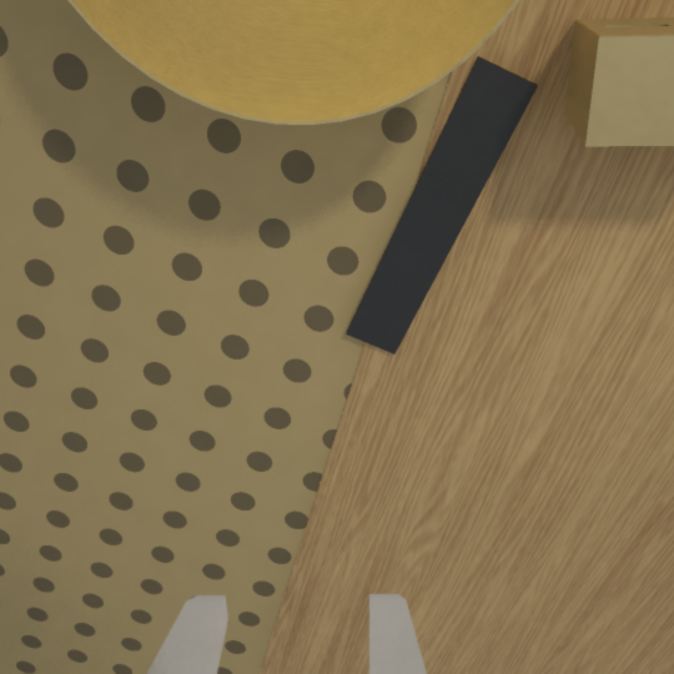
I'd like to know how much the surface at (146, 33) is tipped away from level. 68 deg.
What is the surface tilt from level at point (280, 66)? 62 deg.
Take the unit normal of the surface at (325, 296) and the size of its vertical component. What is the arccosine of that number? 0 deg.
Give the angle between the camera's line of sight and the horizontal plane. 58 deg.
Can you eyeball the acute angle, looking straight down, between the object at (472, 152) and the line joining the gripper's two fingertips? 67 deg.
